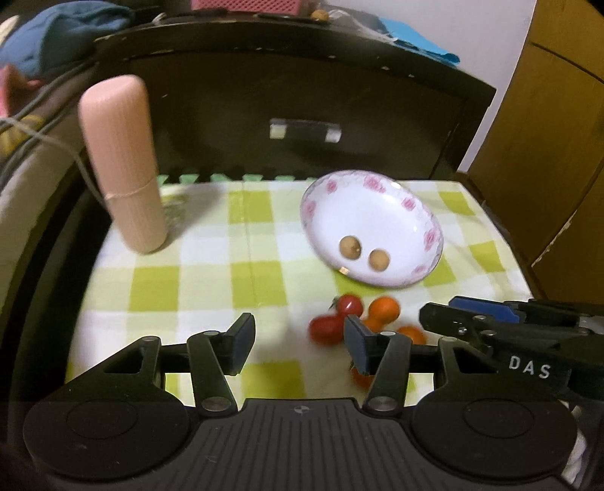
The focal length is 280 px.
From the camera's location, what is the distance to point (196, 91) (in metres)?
0.281

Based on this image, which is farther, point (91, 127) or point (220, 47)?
point (220, 47)

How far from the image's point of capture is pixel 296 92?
0.996ft

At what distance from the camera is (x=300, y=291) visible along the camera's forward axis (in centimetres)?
29.6

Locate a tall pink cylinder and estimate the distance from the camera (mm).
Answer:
(123, 166), 192 mm

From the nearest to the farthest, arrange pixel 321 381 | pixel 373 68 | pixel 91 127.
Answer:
pixel 91 127, pixel 321 381, pixel 373 68

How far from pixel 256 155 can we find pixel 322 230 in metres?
0.142

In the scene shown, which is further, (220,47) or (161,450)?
(220,47)

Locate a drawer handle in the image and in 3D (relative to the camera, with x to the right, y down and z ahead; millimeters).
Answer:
[305,130], at (5, -157, 330)

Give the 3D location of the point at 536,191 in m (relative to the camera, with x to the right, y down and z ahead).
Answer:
(0.699, -0.192, 0.604)

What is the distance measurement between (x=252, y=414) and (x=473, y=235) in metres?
0.434

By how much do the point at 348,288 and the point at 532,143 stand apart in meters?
0.806

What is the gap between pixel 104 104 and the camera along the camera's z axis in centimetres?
14.6

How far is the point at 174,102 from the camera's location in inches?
11.25

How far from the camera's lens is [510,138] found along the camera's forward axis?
0.677 m

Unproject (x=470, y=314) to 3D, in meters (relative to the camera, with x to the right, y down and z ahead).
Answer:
(0.097, 0.033, 0.138)

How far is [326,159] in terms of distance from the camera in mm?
388

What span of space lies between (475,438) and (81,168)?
0.367 m

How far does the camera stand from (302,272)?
31.0cm
